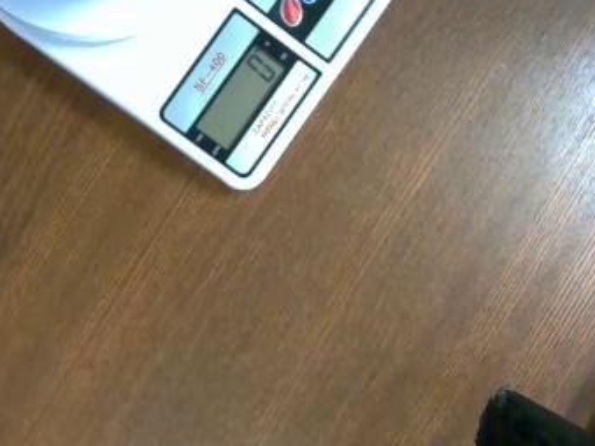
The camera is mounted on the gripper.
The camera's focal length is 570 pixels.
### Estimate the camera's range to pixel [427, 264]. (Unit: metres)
Close to 0.315 metres.

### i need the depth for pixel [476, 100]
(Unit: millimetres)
Somewhere near 321 millimetres.

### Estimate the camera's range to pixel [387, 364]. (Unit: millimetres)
I'd estimate 312 millimetres.

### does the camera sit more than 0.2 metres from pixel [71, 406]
yes

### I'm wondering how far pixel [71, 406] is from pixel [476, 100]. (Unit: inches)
It comes to 10.7 inches.

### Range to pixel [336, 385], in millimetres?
Depth: 308 millimetres.

